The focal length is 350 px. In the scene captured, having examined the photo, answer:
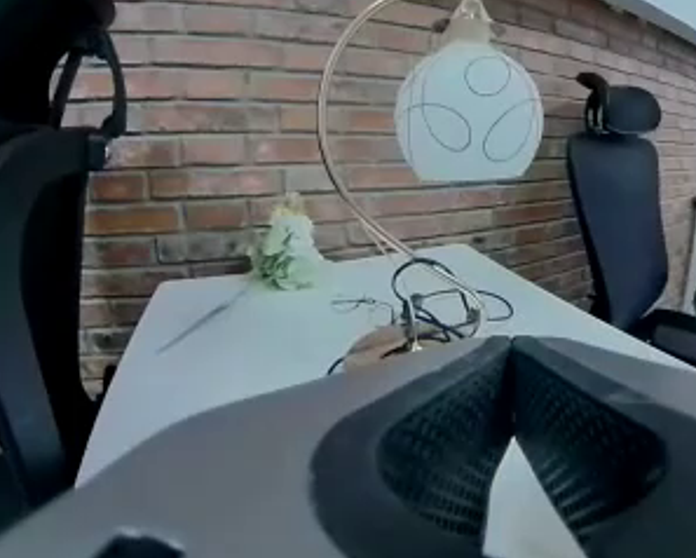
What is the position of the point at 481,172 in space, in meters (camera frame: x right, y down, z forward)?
(0.099, -0.080, 0.250)

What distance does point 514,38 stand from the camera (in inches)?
25.85

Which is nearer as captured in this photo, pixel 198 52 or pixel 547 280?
pixel 198 52

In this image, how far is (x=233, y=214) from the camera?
0.716 m

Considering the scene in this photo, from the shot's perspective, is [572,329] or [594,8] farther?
[594,8]

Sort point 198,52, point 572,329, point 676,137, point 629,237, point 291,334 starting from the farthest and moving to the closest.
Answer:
point 676,137
point 629,237
point 198,52
point 291,334
point 572,329

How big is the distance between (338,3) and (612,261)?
841 millimetres

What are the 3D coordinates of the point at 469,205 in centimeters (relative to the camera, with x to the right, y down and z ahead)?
(28.4, -17.1, 80.8)

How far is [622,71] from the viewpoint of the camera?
0.735 meters

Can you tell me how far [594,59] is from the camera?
2.317 ft

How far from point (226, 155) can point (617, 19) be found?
1167 mm

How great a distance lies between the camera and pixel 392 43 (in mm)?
636

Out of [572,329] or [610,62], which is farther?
[610,62]

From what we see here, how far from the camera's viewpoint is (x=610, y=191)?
0.649m

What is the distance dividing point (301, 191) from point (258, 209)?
88 millimetres

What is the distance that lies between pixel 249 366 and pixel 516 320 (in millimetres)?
347

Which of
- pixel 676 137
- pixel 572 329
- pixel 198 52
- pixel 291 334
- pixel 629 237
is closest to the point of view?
pixel 572 329

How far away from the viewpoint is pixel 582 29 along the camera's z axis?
0.663m

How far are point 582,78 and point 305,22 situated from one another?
649 millimetres

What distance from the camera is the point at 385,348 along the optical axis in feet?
1.346

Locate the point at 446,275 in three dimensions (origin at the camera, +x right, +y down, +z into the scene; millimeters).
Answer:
(94, -1, 348)

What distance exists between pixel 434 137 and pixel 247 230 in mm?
550

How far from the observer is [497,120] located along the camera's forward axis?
0.720ft
